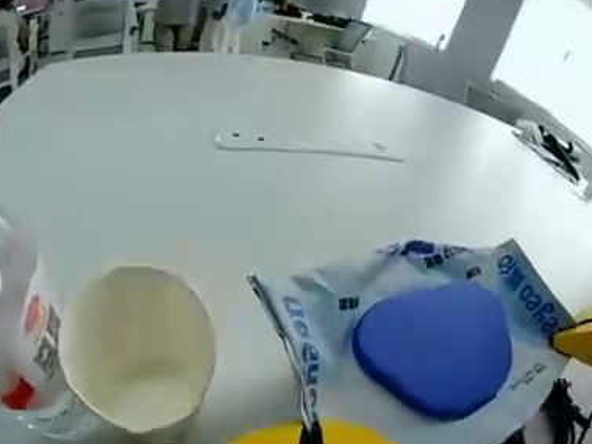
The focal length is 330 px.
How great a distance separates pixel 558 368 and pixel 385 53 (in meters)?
4.281

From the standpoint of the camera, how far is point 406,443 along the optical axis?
11.7 centimetres

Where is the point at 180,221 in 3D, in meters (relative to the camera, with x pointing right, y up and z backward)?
(-0.104, 0.003, -0.284)

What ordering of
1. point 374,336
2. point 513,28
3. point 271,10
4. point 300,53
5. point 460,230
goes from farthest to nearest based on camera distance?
1. point 300,53
2. point 271,10
3. point 513,28
4. point 460,230
5. point 374,336

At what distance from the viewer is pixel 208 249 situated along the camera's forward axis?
0.872 ft

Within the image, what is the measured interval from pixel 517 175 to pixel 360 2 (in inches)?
181.93

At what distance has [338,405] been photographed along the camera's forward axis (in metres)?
0.121

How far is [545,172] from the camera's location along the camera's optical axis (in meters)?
0.881

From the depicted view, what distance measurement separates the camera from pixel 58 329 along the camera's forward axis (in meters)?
0.101

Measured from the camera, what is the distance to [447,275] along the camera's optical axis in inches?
7.50

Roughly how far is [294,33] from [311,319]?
375.5cm

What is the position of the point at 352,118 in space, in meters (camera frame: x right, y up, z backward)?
(0.104, 0.202, -0.606)

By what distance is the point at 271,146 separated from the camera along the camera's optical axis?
430mm

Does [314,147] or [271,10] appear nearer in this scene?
[314,147]

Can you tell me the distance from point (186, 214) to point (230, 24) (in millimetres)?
2213

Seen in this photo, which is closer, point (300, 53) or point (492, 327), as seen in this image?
point (492, 327)

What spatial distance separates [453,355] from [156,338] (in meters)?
0.154

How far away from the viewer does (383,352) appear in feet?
0.468

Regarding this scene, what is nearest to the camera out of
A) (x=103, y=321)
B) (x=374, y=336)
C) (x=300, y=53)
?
(x=103, y=321)

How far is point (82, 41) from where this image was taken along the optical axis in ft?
5.617

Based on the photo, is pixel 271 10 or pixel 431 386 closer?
pixel 431 386

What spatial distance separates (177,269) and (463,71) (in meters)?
3.340

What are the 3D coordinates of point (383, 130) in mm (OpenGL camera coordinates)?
(163, 178, -597)
